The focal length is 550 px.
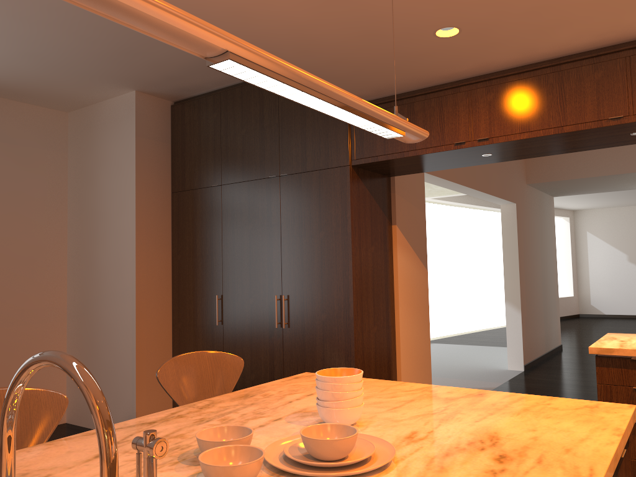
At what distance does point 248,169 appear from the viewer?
4561 millimetres

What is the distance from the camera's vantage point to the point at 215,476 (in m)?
1.10

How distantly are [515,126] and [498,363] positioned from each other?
545 cm

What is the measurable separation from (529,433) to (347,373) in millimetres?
522

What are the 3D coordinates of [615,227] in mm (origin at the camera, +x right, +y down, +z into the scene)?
(8136, -297, 15048)

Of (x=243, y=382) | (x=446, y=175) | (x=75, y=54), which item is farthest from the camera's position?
(x=446, y=175)

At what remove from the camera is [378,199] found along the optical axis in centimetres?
433

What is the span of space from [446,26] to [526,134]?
0.91m

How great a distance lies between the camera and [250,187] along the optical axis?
454 cm

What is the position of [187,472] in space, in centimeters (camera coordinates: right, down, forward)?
(-29, 52, 122)

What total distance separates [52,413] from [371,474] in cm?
101

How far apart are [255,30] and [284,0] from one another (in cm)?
34

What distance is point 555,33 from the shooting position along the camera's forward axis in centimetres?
292

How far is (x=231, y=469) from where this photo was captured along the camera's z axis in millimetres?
1089

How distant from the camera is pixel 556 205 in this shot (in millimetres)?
14233

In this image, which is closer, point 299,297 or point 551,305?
point 299,297

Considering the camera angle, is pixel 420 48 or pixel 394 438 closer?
pixel 394 438

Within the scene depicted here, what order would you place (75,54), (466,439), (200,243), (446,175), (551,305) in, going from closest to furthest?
1. (466,439)
2. (75,54)
3. (200,243)
4. (446,175)
5. (551,305)

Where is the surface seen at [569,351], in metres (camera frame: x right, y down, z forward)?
(4.09, 1.85, 8.97)

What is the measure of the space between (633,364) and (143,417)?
2.54 meters

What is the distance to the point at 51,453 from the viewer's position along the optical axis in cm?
138

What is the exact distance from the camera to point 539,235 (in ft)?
27.9

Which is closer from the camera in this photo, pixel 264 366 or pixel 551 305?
pixel 264 366
